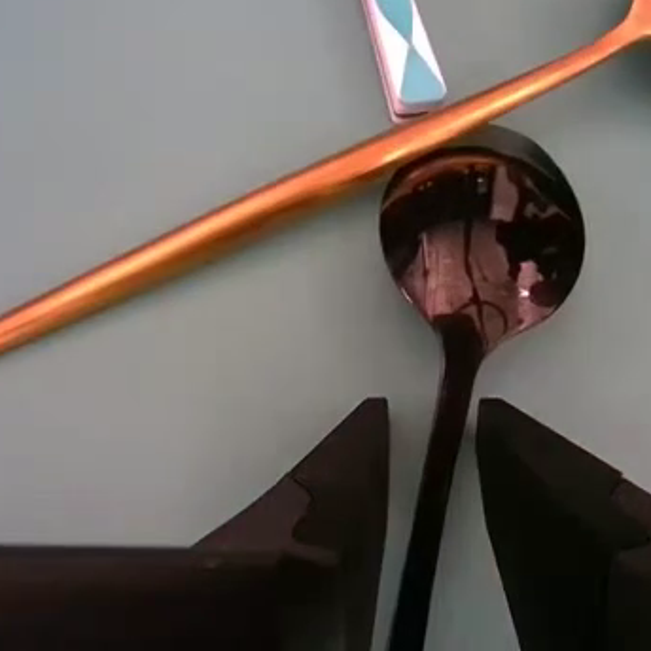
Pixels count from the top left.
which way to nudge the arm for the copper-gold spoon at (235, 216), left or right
left
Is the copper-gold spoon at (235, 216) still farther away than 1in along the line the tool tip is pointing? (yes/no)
No
